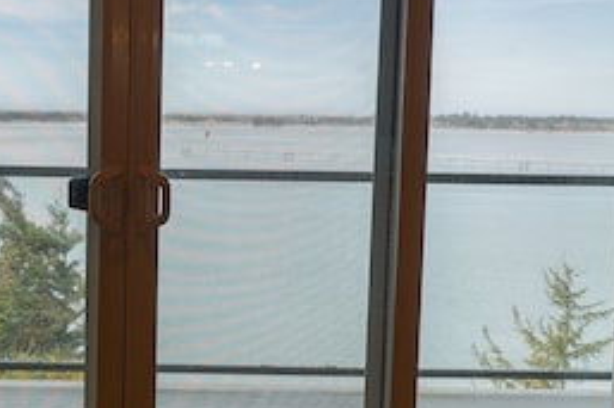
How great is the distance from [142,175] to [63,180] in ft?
0.69

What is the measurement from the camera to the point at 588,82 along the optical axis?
3002 millimetres

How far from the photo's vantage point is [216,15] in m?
2.78

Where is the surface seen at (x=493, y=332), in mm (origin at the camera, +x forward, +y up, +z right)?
(3028, -347, 490)

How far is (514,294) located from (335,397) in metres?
0.55

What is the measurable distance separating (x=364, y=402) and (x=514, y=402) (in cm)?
42

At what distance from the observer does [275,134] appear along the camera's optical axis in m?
2.84

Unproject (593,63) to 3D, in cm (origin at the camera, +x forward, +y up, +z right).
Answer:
(300, 37, 73)

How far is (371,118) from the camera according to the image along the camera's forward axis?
2879 millimetres

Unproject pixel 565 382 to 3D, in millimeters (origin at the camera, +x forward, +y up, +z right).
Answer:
(3076, -484, 683)

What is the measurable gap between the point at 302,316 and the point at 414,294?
0.29 meters

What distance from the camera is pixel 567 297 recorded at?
305 cm

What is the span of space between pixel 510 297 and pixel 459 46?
68 centimetres

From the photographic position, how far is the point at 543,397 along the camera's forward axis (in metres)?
3.07

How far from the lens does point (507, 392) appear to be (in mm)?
3048

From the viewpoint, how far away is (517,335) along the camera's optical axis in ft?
9.97

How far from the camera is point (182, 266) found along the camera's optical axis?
2.82 meters

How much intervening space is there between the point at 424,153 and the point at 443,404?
0.69m
